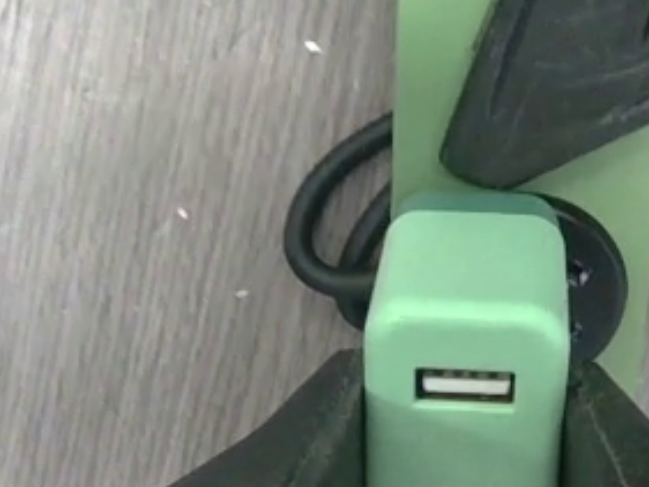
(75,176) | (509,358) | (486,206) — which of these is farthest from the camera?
(75,176)

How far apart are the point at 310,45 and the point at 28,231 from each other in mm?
77

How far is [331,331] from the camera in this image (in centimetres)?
24.8

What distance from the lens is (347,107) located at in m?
0.243

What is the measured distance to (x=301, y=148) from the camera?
9.54 inches

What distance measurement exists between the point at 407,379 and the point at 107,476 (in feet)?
0.461

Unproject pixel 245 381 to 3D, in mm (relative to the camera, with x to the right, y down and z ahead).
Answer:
(-18, 33, 246)

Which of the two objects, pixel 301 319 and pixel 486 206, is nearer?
pixel 486 206

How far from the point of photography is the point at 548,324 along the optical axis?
11.9 centimetres

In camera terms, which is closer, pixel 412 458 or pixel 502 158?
pixel 412 458

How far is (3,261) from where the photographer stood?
23.6 centimetres

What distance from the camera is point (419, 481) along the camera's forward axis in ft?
0.418

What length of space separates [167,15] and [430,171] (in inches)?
3.80

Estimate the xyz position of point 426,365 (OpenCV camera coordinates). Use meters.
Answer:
(0.013, 0.015, 0.122)

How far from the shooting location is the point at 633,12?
140 millimetres

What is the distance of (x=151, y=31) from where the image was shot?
235 mm

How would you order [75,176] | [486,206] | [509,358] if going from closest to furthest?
1. [509,358]
2. [486,206]
3. [75,176]

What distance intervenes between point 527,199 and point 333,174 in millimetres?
89

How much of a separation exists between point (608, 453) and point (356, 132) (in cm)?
15.1

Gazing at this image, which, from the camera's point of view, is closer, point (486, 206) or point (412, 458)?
point (412, 458)

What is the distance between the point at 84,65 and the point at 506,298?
14.3cm

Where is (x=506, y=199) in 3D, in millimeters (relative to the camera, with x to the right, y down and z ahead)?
(29, -7, 156)

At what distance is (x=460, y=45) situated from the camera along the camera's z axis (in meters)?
0.156
